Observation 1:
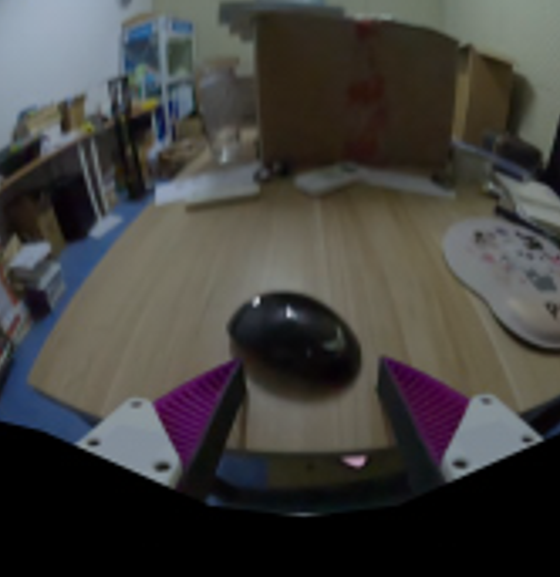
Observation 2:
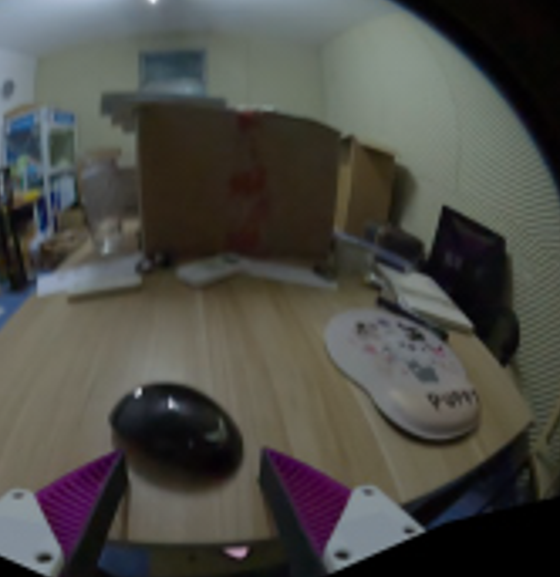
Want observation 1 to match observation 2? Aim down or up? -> Up
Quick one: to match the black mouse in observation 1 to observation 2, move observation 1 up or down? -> Down
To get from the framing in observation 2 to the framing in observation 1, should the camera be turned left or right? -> Left
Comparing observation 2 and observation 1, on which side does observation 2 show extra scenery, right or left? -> Right
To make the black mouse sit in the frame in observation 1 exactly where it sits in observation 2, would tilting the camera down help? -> No
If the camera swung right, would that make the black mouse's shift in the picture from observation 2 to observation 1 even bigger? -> No
